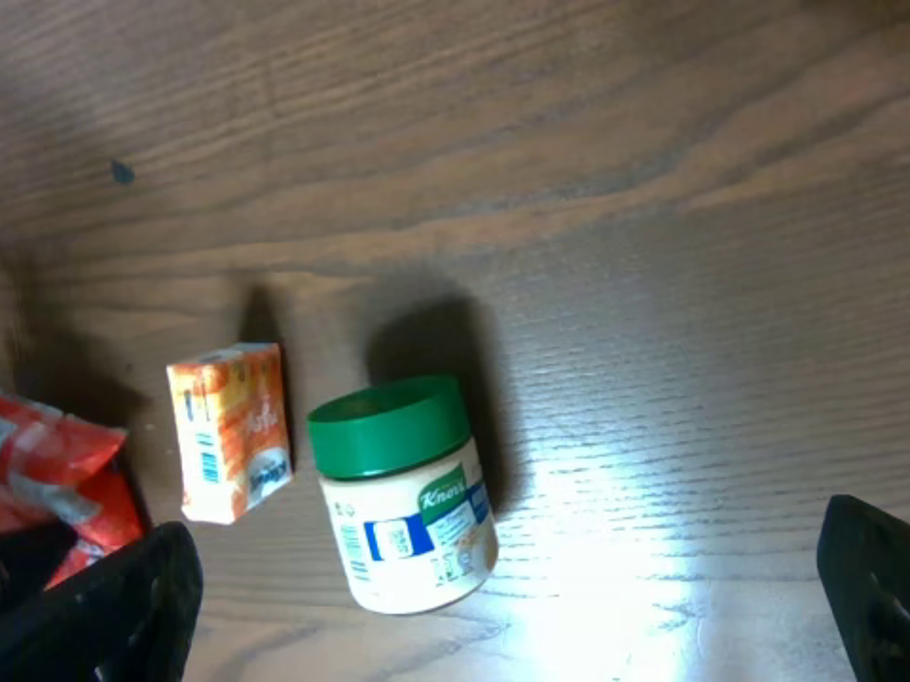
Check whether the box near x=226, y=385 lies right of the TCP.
no
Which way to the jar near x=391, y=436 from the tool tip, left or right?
left
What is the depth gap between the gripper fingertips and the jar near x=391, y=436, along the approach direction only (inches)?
Roughly 4.8 in ahead of the tips.
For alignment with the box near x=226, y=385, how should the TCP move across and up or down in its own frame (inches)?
It's 4.7 in left and 2.4 in down in the gripper's frame.
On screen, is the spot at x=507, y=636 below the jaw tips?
Yes.
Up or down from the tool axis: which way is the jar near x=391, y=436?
Shift down.
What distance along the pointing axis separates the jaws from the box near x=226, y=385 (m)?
0.169 m.
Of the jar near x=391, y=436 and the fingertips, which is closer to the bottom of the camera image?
The fingertips are nearer the bottom of the camera image than the jar near x=391, y=436.
